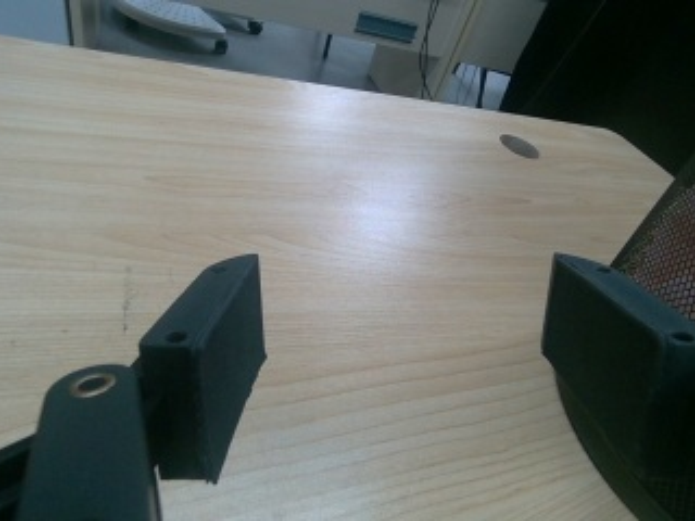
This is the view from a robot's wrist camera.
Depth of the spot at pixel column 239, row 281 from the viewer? Maybe 0.091 m.
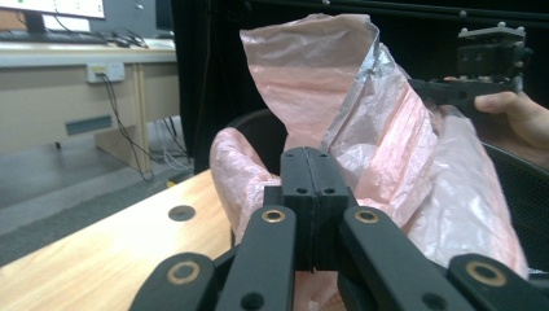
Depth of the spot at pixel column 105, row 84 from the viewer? Maybe 1.388 m.
